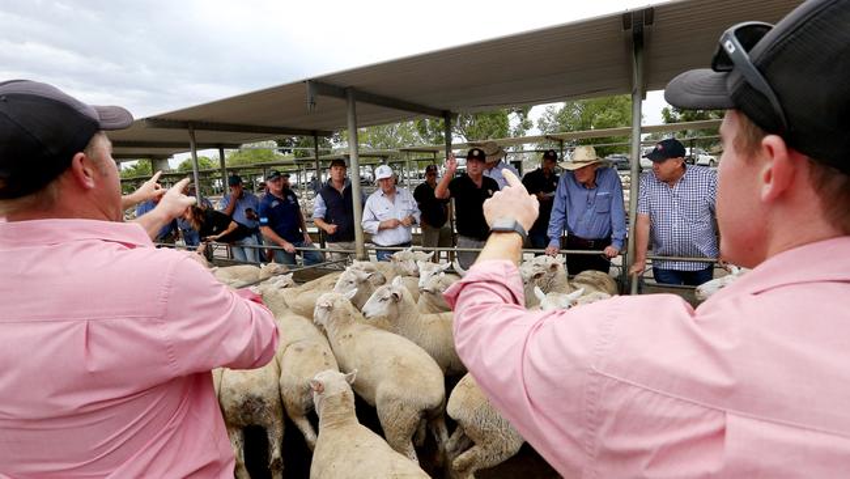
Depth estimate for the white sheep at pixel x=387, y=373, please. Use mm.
Around 2811 mm.
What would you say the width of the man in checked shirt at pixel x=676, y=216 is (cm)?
Around 50.1 cm.
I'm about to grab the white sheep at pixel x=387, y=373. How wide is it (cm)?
Around 41.9 cm.
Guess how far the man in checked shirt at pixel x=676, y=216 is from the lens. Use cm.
Around 343.3 cm.
